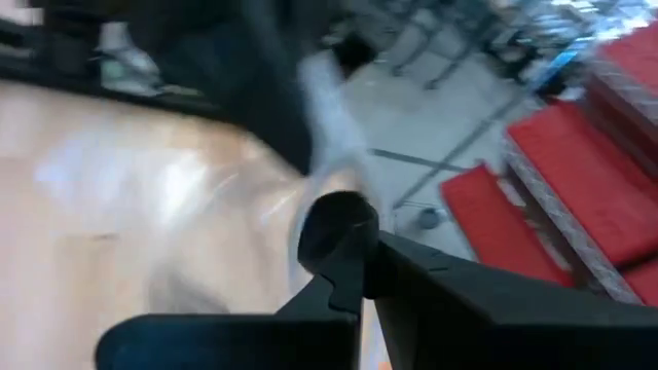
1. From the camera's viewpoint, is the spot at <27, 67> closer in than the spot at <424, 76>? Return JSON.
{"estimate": true}
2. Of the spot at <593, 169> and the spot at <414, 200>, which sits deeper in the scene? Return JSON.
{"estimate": "spot at <414, 200>"}
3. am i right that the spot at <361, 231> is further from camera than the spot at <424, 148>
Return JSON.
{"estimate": false}
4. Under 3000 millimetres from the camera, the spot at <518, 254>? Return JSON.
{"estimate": true}
